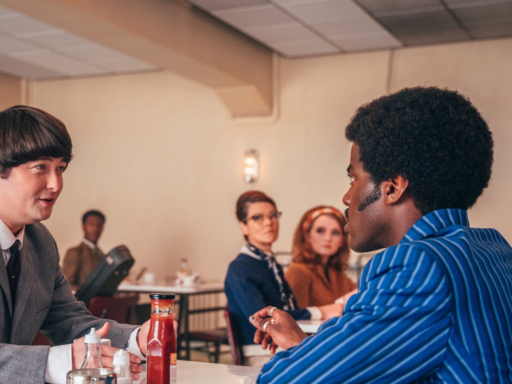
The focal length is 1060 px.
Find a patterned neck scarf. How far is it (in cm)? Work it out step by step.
Location: (278, 276)
Edge pixels: (249, 243), (294, 309)
Apparent size = √((294 - 249)² + (309 - 243)²) = 80 px
Actual size ≈ 29.3 cm
Distance from the camera = focal length · actual size / apparent size = 1060 · 29.3 / 80 = 388.2 cm
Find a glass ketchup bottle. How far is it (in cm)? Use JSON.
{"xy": [161, 351], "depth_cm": 188.4}
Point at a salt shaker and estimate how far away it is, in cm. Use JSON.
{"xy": [123, 378], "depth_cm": 186.1}
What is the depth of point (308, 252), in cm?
435.1
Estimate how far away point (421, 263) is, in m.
1.702
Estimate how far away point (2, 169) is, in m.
2.323
